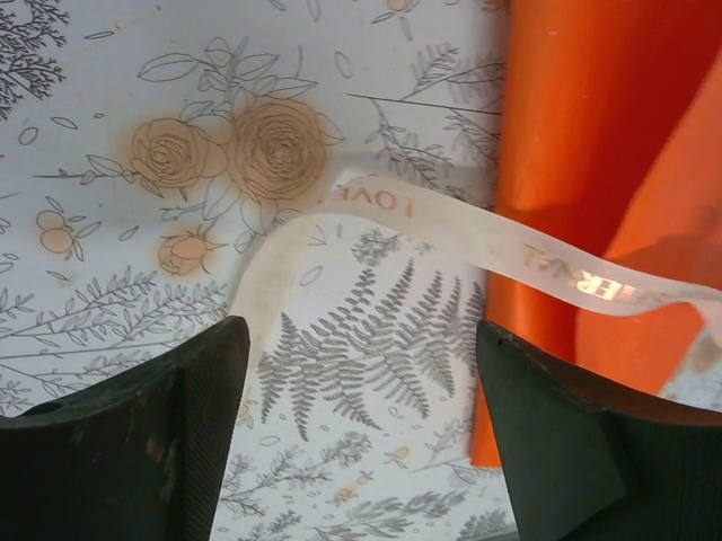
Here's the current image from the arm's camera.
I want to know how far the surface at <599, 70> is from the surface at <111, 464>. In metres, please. 0.211 metres
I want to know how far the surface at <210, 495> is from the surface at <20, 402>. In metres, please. 0.120 metres
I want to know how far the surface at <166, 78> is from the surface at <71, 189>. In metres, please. 0.054 metres
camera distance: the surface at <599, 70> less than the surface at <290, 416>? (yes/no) Yes
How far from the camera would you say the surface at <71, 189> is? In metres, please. 0.160 metres
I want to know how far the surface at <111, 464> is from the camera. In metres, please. 0.070 metres
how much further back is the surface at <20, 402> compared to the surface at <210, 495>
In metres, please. 0.066 metres
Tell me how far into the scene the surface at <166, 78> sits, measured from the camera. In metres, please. 0.159 metres
